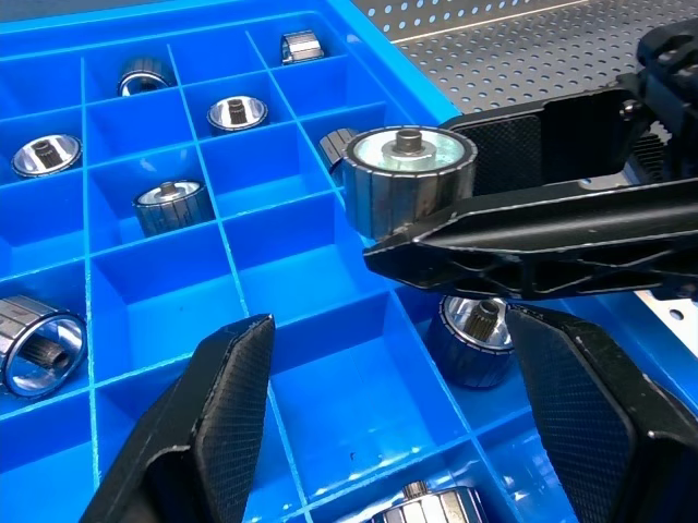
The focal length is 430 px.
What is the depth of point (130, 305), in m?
0.190
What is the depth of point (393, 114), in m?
0.228
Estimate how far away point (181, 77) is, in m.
0.278
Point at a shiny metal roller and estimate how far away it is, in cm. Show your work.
Pixel: (406, 173)
Endpoints: (346, 188), (475, 171)
Apparent size = √((475 − 346)² + (188 − 171)²) = 130 px
Real size ≈ 3.2 cm
Depth = focal length × real size / apparent size = 430 × 3.2 / 130 = 10.6 cm
